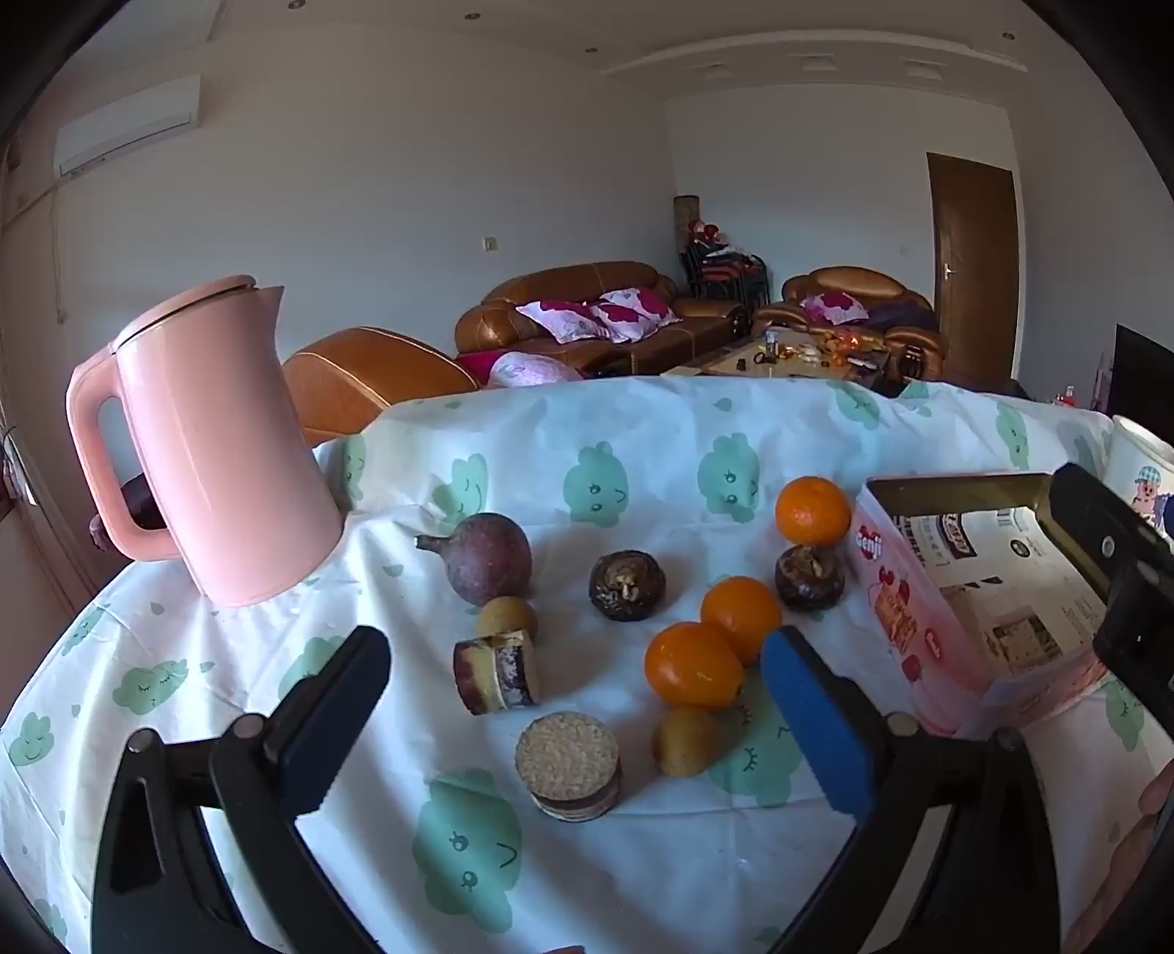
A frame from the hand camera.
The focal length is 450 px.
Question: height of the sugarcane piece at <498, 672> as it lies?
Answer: 29 millimeters

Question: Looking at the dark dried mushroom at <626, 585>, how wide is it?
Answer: 37 millimeters

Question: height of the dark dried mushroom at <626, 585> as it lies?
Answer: 22 millimeters

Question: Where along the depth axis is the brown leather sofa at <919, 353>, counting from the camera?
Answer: 2327 millimeters

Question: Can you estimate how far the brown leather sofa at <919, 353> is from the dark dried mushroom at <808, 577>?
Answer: 3312 millimeters

